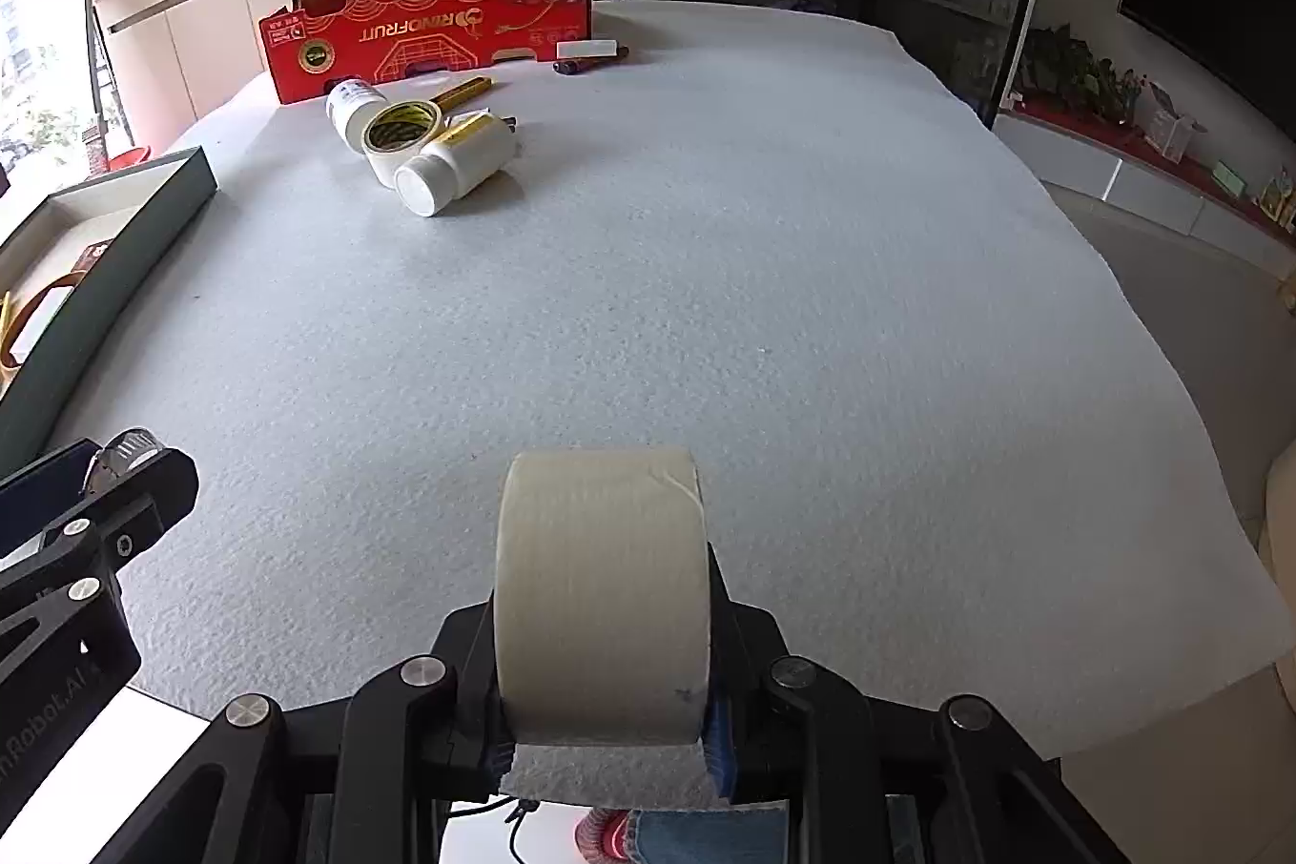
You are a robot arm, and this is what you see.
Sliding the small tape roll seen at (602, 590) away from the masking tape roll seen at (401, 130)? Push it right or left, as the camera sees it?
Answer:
right
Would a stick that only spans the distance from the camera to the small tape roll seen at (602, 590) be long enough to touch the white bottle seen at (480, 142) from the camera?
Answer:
no
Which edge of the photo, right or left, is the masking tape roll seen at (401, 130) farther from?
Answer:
right
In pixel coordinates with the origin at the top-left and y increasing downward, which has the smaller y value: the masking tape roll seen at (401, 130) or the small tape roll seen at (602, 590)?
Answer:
the masking tape roll
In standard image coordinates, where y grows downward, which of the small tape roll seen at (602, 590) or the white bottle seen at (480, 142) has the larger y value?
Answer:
the small tape roll
